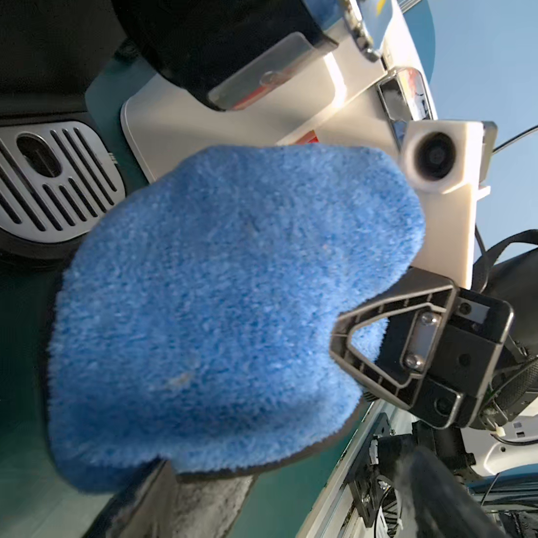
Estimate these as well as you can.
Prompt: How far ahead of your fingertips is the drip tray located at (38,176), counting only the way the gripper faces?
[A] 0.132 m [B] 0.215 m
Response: A

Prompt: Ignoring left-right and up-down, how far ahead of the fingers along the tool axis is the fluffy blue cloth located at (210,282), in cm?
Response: 1.2 cm

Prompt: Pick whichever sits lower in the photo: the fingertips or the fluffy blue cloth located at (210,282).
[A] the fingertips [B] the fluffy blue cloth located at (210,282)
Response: A

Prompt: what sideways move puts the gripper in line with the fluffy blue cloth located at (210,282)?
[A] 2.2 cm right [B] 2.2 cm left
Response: B

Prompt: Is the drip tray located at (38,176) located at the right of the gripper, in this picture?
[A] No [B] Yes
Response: A

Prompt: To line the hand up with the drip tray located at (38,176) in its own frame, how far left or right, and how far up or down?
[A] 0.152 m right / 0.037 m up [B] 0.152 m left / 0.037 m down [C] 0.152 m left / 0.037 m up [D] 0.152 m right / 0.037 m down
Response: C

